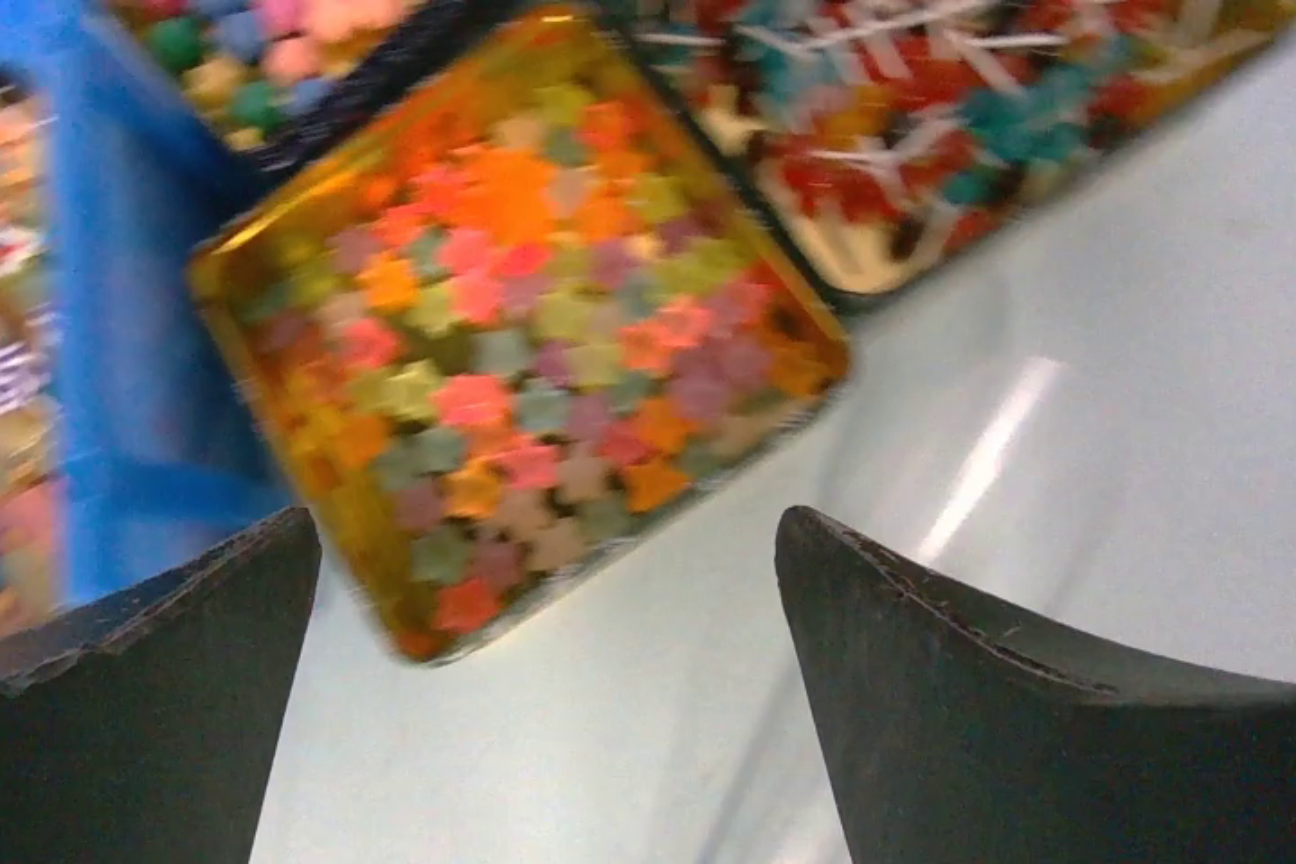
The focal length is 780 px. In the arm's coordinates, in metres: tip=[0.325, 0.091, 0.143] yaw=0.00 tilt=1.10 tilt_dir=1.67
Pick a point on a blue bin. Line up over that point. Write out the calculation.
Blue bin: pixel (171, 485)
Where the gripper would land: (619, 556)
Gap right in the picture ~ -0.127 m
Gap up in the picture ~ 0.020 m
Picture right, in the arm's axes = (cos(yaw), sin(yaw)) = (cos(0.00), sin(0.00)) = (1.000, 0.000)
Picture up, in the arm's axes = (-sin(yaw), cos(yaw)) = (0.000, 1.000)
Move = gap right * picture right + gap up * picture up = -0.127 * (1.000, 0.000) + 0.020 * (0.000, 1.000) = (-0.127, 0.020) m
Target = tip + move = (0.325, 0.091) + (-0.127, 0.020) = (0.198, 0.111) m
Distance to move = sqrt((-0.127)**2 + 0.020**2) = 0.129 m
Lined up to begin with (within 0.02 m)? 0.129 >= 0.02, so no
